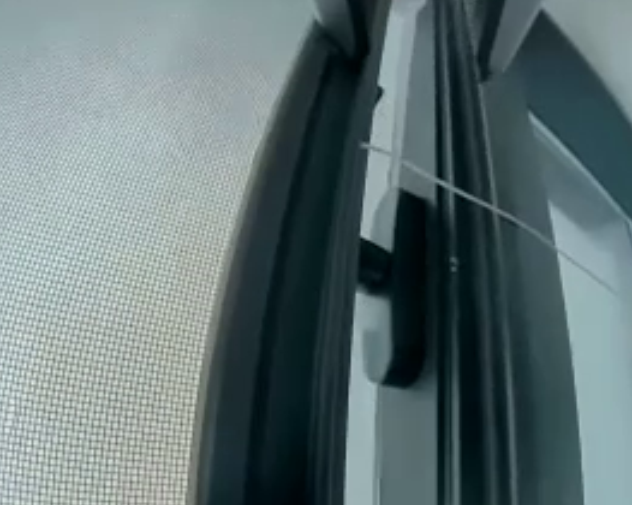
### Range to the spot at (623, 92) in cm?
46.1 cm

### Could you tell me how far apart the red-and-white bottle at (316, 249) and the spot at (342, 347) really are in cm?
not in frame

